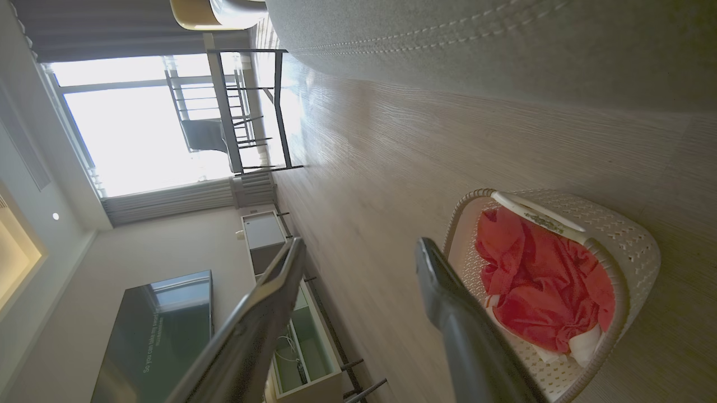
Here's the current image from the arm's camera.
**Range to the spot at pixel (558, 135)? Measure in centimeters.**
39.9

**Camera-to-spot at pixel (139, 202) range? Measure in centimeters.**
333.2

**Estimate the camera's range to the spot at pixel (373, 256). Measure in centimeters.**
112.9

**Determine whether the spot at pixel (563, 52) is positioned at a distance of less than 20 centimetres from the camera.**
Yes

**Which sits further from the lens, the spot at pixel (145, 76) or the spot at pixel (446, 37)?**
spot at pixel (145, 76)

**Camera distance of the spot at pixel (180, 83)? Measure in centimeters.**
314.5

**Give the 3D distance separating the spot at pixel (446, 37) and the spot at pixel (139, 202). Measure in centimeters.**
418.0

